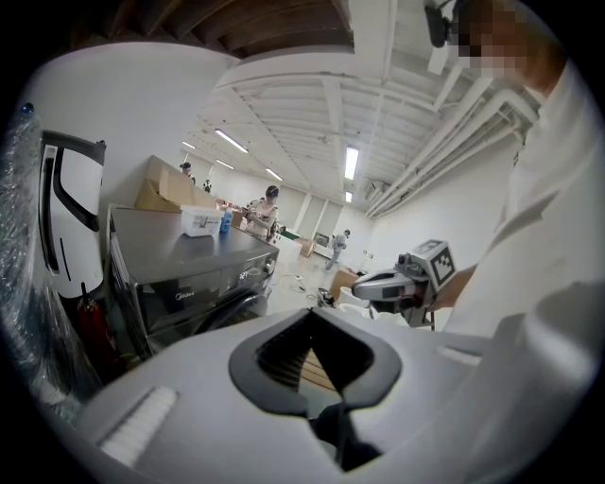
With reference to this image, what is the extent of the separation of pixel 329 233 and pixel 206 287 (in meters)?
4.806

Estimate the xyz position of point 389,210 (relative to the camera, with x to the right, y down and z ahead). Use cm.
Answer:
(242.7, -85.0, 369.4)

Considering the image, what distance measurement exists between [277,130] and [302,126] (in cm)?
75.5

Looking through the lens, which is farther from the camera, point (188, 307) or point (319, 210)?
point (319, 210)

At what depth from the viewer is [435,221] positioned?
144.5 centimetres

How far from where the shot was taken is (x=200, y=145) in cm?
396.6

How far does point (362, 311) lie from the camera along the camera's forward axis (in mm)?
1857

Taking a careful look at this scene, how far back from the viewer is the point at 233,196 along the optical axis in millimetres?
4764

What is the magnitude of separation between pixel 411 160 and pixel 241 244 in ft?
8.763

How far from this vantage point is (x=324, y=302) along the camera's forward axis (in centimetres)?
242.0

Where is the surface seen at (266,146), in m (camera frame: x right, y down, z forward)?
(-1.092, -2.632, 3.496)

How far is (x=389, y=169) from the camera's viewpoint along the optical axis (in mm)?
2403

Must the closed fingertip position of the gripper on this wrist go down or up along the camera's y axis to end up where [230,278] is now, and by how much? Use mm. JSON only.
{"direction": "down", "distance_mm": 59}

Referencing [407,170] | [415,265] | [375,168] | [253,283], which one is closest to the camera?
[415,265]

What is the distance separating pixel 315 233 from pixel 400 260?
477.7cm

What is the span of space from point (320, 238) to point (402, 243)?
3.007 metres

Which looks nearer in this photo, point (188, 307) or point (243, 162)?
point (188, 307)

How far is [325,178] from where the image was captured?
14.362 ft

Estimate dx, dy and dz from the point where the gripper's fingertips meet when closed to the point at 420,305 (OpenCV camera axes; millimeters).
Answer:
(192, 61, 85)

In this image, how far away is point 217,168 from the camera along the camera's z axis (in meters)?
4.576

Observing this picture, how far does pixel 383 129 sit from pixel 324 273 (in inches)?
142.62

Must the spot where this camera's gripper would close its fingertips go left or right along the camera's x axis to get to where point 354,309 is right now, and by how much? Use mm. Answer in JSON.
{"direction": "right", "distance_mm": 703}

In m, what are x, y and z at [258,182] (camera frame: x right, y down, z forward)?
(-1.634, -2.005, 4.675)

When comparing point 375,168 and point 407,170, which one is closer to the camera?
point 407,170

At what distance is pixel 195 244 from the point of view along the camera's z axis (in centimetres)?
38.3

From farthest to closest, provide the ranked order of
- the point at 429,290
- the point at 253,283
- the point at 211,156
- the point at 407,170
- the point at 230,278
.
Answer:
1. the point at 211,156
2. the point at 407,170
3. the point at 253,283
4. the point at 230,278
5. the point at 429,290

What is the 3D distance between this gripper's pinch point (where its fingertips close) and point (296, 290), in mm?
2721
